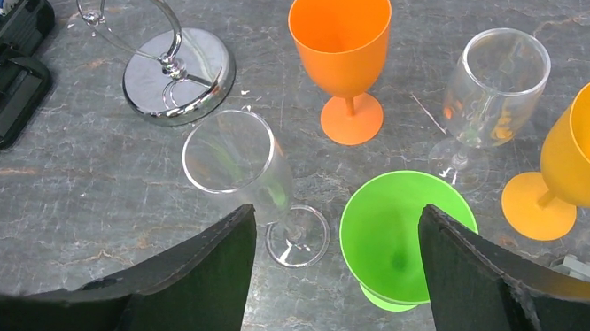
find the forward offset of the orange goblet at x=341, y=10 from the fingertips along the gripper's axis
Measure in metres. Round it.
0.25 m
